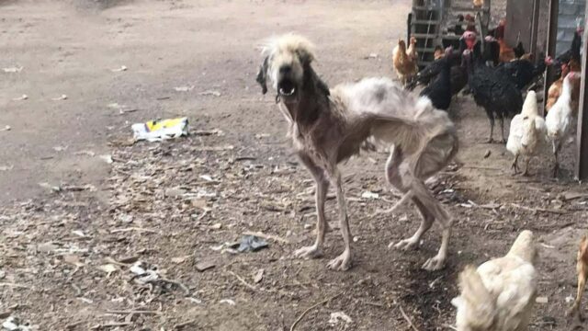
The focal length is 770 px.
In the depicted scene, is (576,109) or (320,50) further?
(320,50)

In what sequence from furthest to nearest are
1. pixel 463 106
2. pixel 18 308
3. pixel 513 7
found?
pixel 513 7, pixel 463 106, pixel 18 308

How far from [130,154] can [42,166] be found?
0.87 m

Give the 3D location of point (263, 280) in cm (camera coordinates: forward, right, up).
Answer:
(534, -21, -80)

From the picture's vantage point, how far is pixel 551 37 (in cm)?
862

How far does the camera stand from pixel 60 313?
4945 millimetres

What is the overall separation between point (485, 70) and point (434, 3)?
10.8 ft

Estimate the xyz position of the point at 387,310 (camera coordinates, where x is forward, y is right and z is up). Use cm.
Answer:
(490, 59, -92)

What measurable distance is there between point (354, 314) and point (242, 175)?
9.00 ft

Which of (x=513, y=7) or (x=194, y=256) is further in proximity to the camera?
(x=513, y=7)

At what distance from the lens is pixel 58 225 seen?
20.7 feet

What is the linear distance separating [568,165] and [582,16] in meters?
3.43

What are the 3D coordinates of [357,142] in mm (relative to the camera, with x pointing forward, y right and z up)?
(5602, 462, 170)

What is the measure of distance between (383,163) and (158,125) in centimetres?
271

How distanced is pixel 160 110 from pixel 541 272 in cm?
561

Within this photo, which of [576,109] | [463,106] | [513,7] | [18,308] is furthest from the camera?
[513,7]

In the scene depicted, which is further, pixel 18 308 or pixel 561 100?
pixel 561 100

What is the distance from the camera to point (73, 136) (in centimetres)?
872

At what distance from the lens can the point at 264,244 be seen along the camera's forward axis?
5.89m

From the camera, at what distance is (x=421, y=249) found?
573cm

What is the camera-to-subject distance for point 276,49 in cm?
520

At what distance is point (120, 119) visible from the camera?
367 inches

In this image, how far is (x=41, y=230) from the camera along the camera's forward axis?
621 cm
